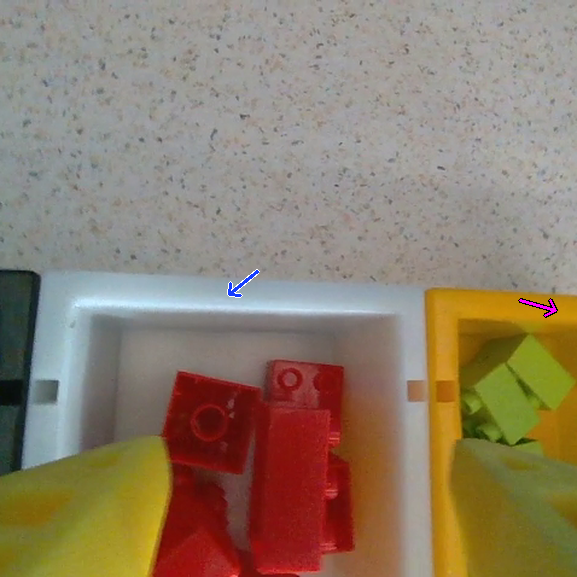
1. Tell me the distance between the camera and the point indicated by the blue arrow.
Approximately 5.8 inches.
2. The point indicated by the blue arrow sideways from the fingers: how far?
Left 1.0 inches.
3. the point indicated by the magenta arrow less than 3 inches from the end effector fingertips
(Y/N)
N.
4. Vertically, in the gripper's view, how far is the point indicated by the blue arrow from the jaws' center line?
Up 0.2 inches.
